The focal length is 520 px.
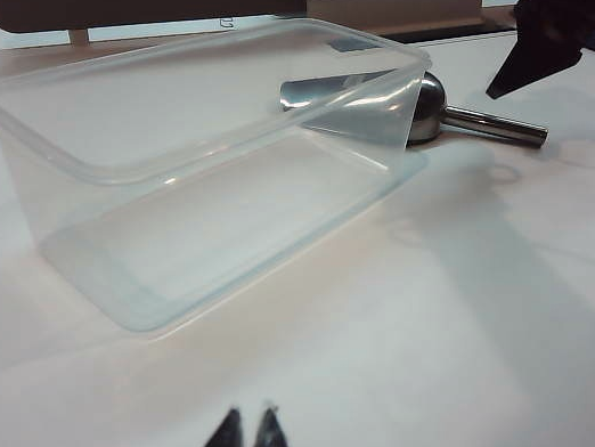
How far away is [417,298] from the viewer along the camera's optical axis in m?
0.323

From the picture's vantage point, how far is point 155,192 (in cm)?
40.2

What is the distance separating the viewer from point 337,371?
0.893 feet

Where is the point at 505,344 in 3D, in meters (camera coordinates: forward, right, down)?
(0.295, 0.119, 0.069)

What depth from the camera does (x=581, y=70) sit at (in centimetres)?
73.1

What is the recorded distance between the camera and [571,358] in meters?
0.289

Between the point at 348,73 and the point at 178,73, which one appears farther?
the point at 348,73

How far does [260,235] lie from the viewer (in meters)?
0.366

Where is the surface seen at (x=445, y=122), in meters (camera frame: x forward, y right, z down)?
(0.522, 0.149, -0.102)

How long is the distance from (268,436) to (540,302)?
7.65 inches

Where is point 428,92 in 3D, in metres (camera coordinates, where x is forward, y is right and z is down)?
(0.496, 0.125, -0.125)

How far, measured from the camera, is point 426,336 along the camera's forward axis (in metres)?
0.296

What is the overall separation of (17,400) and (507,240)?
32.4cm

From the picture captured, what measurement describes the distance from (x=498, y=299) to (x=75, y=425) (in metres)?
0.248

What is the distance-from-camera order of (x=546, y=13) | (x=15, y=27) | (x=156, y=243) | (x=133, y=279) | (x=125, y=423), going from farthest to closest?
(x=15, y=27) > (x=546, y=13) > (x=156, y=243) > (x=133, y=279) > (x=125, y=423)

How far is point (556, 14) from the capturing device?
41.2 cm

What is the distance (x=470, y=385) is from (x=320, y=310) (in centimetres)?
9.1

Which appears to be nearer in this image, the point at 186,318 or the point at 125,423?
the point at 125,423

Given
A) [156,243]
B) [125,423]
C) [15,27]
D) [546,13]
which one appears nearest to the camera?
[125,423]

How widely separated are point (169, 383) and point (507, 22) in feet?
3.021

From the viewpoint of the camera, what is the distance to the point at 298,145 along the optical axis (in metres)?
0.486

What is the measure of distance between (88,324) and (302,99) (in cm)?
26.4

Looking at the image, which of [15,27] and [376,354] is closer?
[376,354]
